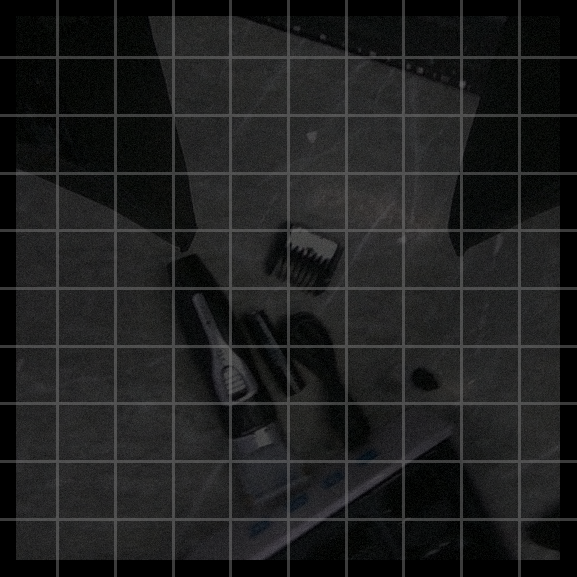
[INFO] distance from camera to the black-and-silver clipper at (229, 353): 29 cm
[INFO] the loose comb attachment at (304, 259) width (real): 5 cm
